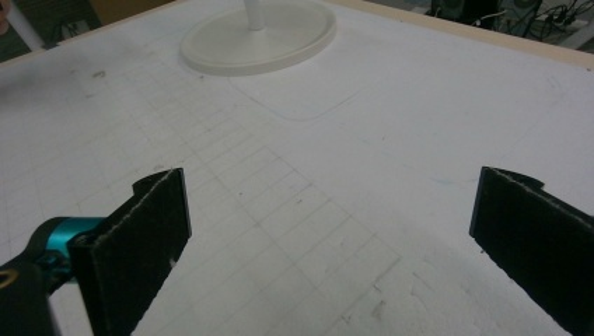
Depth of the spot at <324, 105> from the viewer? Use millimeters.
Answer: 282 millimeters.
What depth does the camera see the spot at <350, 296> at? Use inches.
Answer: Looks like 6.3 inches.
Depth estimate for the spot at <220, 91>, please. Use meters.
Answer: It's about 0.325 meters away.
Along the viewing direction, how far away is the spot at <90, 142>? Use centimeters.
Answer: 29.3 centimeters from the camera.
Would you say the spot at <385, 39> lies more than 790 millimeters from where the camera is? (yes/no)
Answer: no
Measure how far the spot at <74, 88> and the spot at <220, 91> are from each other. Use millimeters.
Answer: That's roughly 206 millimeters.
